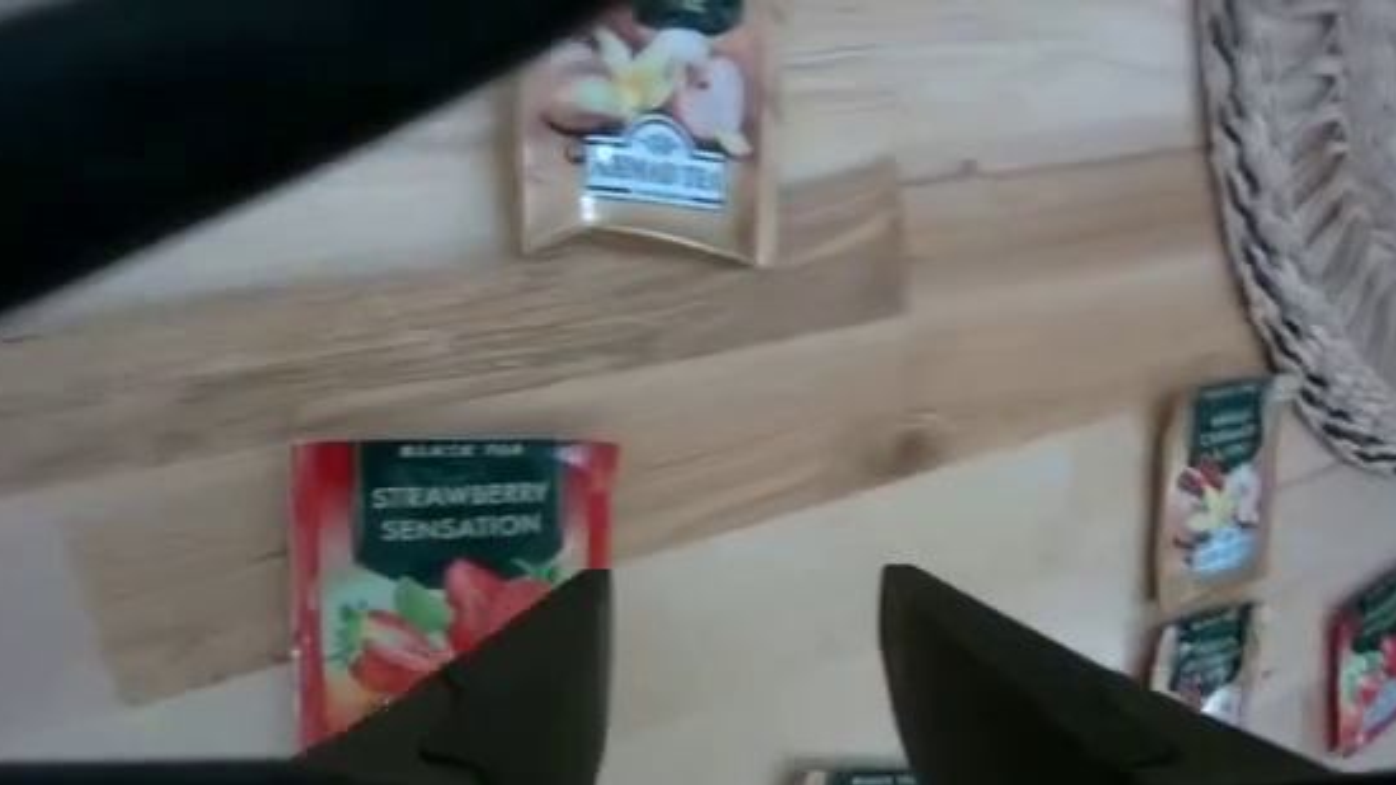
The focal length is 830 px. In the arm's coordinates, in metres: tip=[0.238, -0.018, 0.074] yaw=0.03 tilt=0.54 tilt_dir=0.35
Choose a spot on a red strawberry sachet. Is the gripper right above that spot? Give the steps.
Red strawberry sachet: pixel (445, 524)
Where the gripper would land: (544, 494)
Error right in the picture ≈ -0.021 m
Error up in the picture ≈ -0.004 m
Picture right, in the arm's axes = (cos(yaw), sin(yaw)) = (cos(0.03), sin(0.03)) = (1.000, 0.030)
Picture up, in the arm's axes = (-sin(yaw), cos(yaw)) = (-0.030, 1.000)
Move = error right × picture right + error up × picture up = -0.021 × (1.000, 0.030) + (-0.004) × (-0.030, 1.000) = (-0.021, -0.005) m
Target = tip + move = (0.238, -0.018) + (-0.021, -0.005) = (0.217, -0.023) m
Distance to move = √((-0.021)² + (-0.005)²) = 0.022 m
Lined up (within 0.02 m)? 0.022 ≥ 0.02, so no
